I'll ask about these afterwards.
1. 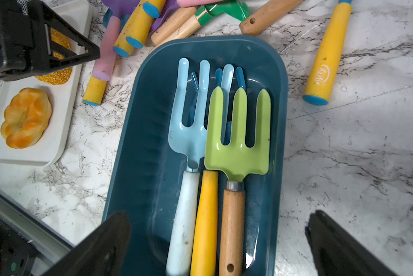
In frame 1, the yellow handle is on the right.
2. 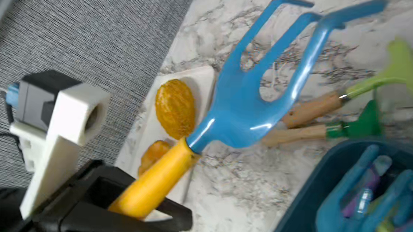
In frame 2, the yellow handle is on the left.
